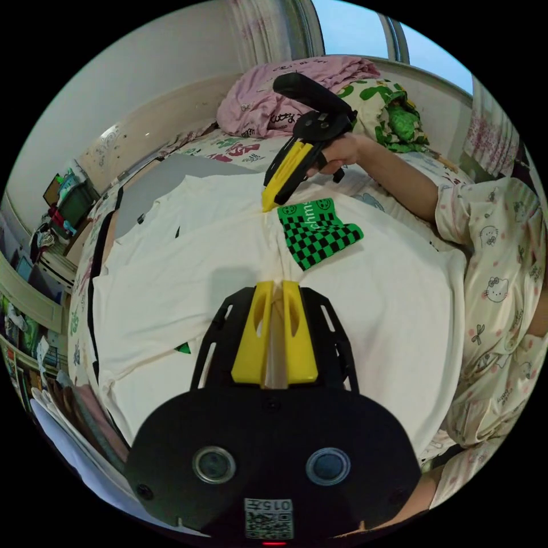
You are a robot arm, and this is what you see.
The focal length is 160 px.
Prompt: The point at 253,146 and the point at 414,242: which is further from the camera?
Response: the point at 253,146

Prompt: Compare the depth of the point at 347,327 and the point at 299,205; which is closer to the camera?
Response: the point at 347,327

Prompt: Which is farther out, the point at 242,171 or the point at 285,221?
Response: the point at 242,171

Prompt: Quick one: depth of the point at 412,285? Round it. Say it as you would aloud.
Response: twenty-five centimetres

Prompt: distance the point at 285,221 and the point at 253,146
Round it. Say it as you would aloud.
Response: eighty-five centimetres

